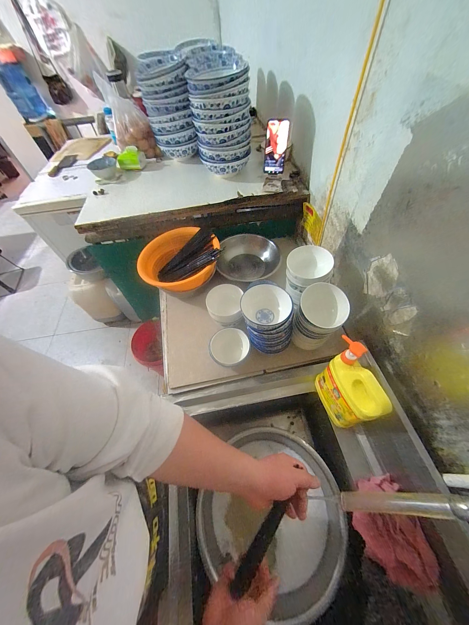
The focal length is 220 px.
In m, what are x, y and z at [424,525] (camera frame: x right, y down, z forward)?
(0.398, 0.446, 0.454)

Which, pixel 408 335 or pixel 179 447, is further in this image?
pixel 408 335

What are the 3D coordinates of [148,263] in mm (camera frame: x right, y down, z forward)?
(-325, -186, 821)

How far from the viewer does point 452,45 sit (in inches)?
13.17

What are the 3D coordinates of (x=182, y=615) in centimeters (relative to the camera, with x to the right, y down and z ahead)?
(-10.7, 61.6, 44.0)

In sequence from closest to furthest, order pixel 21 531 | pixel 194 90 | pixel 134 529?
pixel 21 531 < pixel 134 529 < pixel 194 90

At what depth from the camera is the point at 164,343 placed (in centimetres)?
76.5

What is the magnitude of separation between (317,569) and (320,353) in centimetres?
54.6

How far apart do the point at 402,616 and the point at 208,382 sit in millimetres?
597

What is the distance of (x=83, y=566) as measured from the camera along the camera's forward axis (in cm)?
20.4

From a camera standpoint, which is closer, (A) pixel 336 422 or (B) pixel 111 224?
(A) pixel 336 422

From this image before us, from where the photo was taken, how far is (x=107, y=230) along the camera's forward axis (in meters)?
0.841

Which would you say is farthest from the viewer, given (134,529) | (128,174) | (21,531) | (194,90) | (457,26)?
(128,174)

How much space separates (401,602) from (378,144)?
954 millimetres

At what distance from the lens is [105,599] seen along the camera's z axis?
22.6cm

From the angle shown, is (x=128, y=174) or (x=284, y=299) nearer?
(x=284, y=299)

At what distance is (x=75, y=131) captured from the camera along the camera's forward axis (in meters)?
1.859

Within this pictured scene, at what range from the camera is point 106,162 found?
1.038m

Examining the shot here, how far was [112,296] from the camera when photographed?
4.821 ft

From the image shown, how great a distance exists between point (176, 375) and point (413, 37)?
90.3 centimetres

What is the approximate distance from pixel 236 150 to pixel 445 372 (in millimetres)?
912

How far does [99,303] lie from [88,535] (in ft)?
5.398

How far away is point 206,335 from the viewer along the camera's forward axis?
2.404 ft
